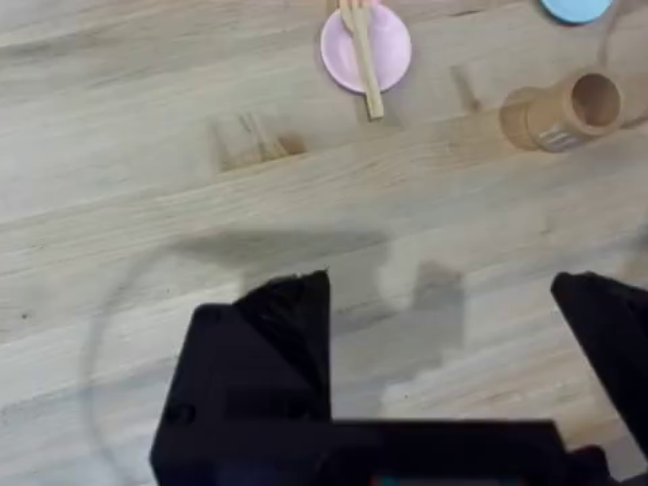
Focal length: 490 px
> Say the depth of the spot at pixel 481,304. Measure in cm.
Approx. 43.4 centimetres
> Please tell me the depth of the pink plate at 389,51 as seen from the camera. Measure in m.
Approx. 0.429 metres
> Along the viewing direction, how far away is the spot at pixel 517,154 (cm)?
Approx. 44.6 centimetres
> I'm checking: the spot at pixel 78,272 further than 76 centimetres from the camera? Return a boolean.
False
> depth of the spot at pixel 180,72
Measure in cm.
Approx. 41.2 centimetres
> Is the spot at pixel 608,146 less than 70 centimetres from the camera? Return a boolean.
True
